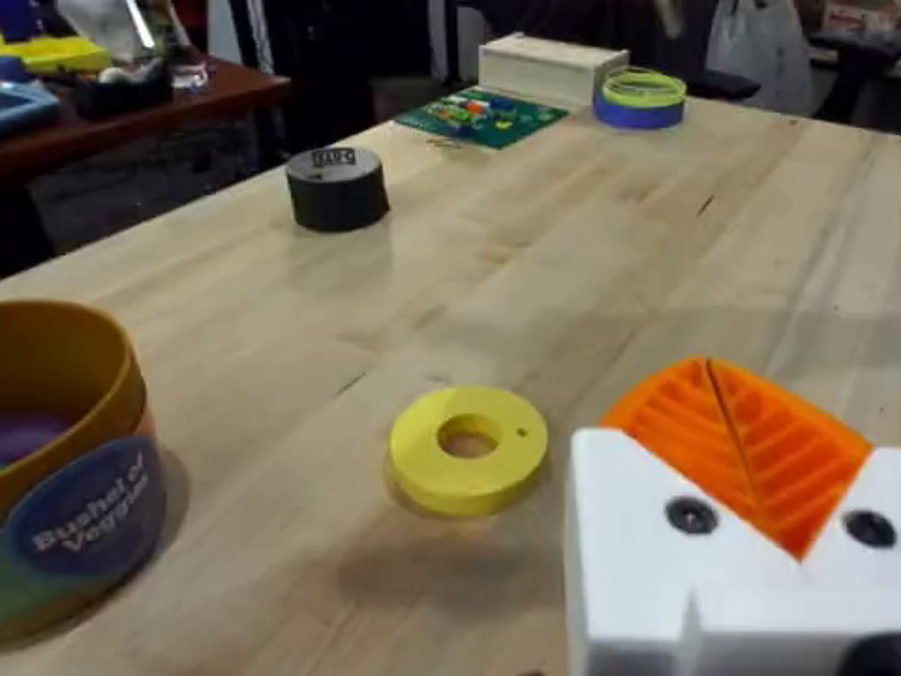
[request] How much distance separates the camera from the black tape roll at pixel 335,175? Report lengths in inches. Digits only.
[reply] 24.1
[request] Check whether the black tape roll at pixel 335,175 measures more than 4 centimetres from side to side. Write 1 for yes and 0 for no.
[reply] 1
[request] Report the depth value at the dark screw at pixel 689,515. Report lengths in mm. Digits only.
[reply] 118
